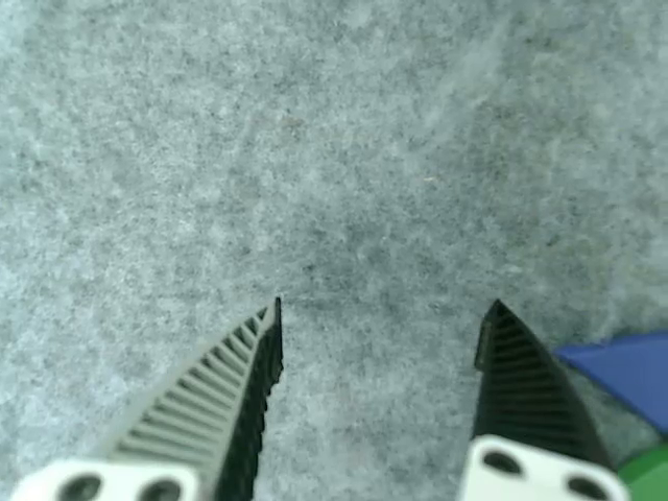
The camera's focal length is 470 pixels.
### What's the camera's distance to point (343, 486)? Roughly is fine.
Approximately 15 cm.

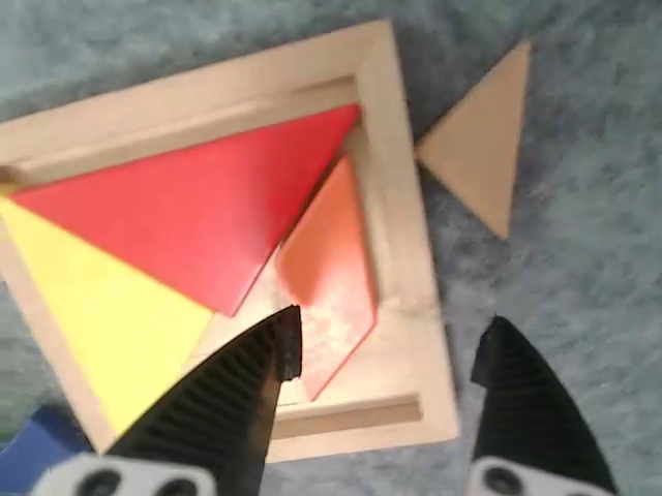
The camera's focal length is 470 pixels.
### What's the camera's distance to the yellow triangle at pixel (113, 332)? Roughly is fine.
Approximately 15 cm.

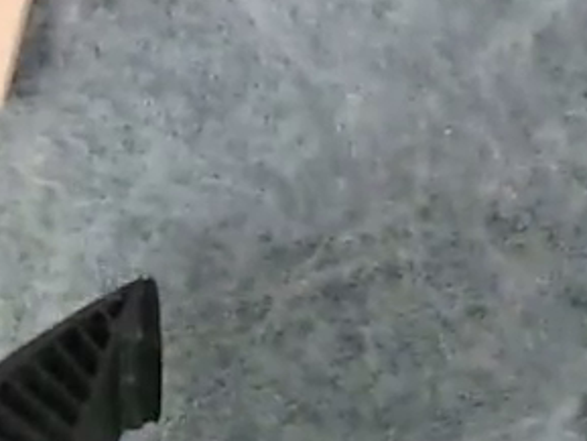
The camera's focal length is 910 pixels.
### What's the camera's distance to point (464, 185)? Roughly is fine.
Approximately 16 cm.

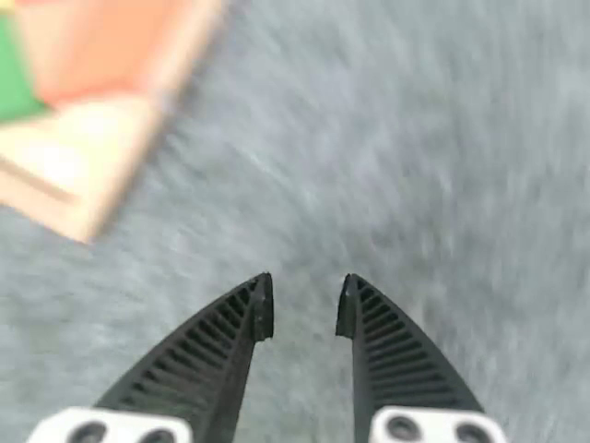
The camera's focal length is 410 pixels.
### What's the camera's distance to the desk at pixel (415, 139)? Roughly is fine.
Approximately 18 cm.

